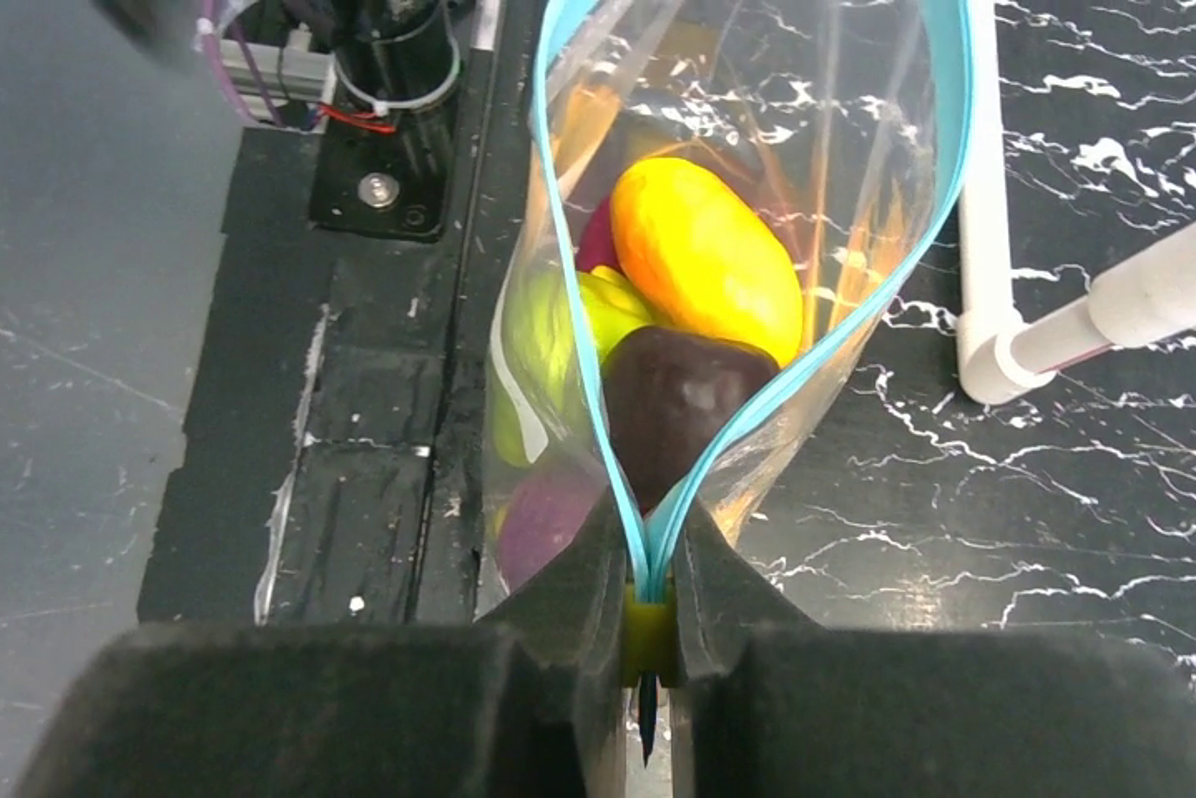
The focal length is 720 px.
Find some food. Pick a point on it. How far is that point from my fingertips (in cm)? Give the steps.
Where the fingertips would meet: pixel (651, 499), depth ≈ 14.9 cm
Food: pixel (705, 261), depth ≈ 24.2 cm
Ahead = object depth - fingertip depth = 24.2 - 14.9 = 9.3 cm
Right of the fingertips ≈ 1.7 cm
Down from the fingertips ≈ -6.7 cm
Distance = sqrt(ahead^2 + right^2 + down^2) = sqrt(9.3^2 + 1.7^2 + (-6.7)^2) = 11.6 cm
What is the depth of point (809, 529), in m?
0.371
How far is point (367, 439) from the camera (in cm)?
35.8
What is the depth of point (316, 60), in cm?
38.9
